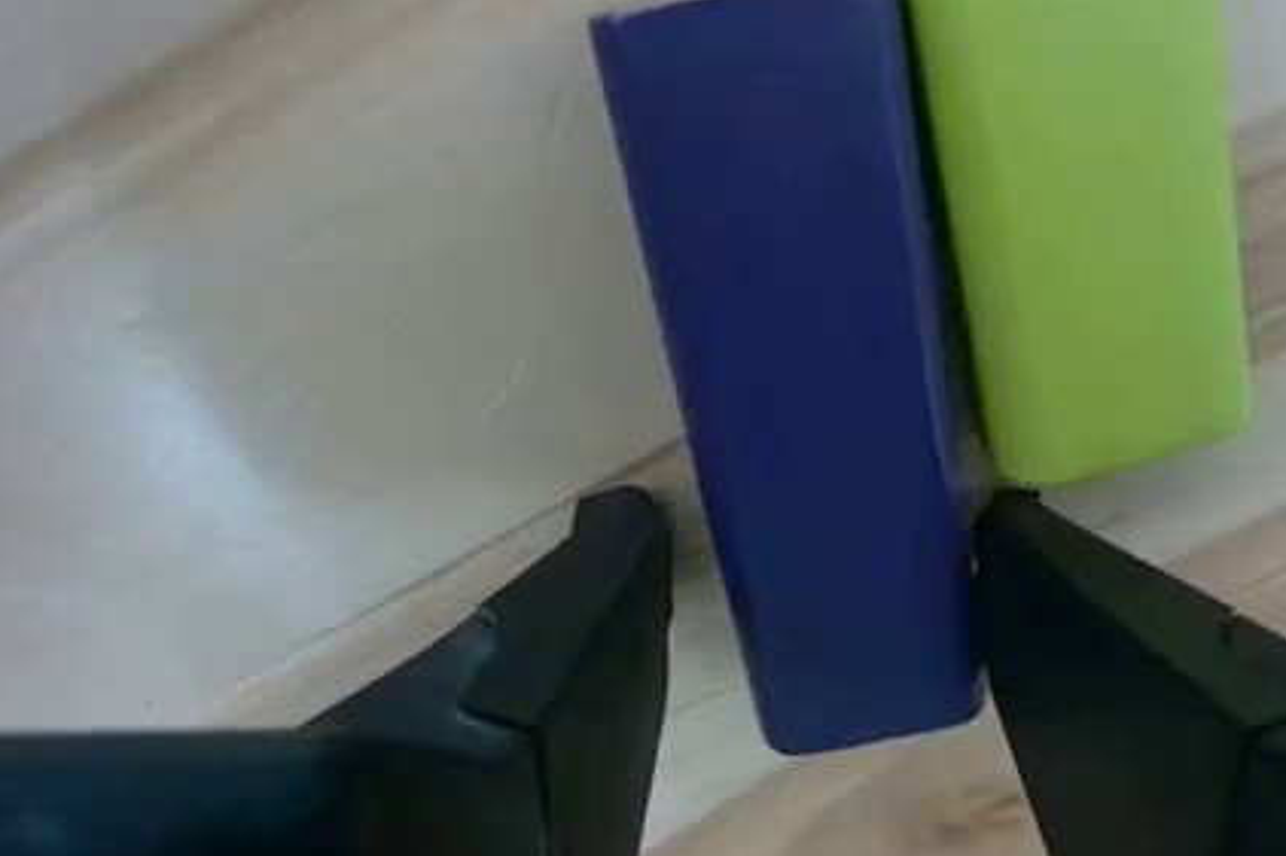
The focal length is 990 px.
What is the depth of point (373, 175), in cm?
9.0
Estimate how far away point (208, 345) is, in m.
0.10
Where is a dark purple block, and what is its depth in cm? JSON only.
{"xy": [757, 74], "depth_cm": 7.6}
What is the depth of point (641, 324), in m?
0.10
